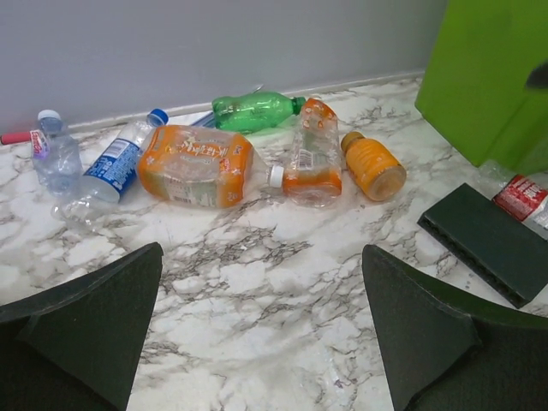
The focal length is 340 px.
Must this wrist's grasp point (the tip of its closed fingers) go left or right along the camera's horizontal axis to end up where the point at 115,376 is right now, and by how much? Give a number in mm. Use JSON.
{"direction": "left", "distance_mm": 45}

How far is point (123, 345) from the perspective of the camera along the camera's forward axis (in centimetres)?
11.2

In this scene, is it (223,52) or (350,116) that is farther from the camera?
(350,116)

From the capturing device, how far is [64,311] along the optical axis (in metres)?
0.081

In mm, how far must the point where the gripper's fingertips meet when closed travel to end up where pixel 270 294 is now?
272

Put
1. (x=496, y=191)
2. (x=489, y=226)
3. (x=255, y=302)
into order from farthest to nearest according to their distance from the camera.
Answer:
(x=496, y=191), (x=489, y=226), (x=255, y=302)

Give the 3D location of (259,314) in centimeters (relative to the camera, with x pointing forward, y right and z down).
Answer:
(39.2, -2.1, 12.3)

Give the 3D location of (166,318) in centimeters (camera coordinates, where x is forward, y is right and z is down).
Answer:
(38.6, -12.7, 12.6)

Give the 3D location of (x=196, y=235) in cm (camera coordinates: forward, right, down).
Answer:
(45.6, -10.9, 3.6)

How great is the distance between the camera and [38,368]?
0.073 m

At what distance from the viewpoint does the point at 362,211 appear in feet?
1.603

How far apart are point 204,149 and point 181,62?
0.690ft

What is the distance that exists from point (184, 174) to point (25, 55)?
1.045ft

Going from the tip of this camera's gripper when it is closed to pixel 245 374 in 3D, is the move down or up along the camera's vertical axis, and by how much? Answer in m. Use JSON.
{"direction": "down", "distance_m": 0.156}

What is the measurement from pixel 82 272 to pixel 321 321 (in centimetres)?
30.1

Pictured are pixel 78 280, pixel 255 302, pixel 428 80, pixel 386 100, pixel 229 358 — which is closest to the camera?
pixel 78 280

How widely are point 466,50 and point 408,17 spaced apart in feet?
0.600

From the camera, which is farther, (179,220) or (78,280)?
(179,220)

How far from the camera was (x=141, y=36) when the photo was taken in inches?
20.62

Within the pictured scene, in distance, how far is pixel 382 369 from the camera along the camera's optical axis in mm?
359

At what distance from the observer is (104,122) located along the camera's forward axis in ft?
1.979

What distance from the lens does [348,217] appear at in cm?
48.2

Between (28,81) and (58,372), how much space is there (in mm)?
611

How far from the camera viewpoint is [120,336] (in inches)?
4.33

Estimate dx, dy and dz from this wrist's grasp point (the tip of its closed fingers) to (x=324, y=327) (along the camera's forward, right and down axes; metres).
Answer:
(0.236, 0.062, 0.117)

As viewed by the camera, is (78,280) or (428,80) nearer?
(78,280)

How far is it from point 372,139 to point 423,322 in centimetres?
45.1
